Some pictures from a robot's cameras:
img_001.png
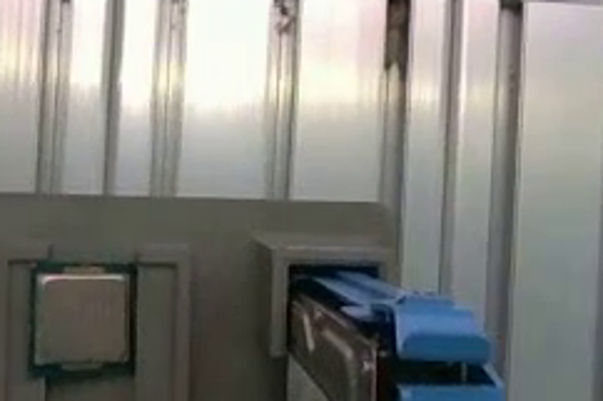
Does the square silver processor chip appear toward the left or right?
Left
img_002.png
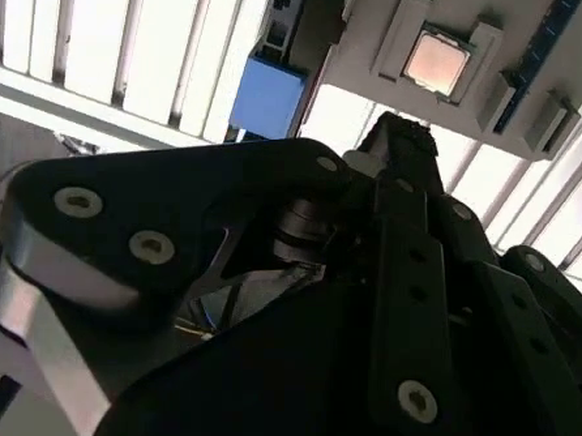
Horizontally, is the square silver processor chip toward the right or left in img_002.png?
Right
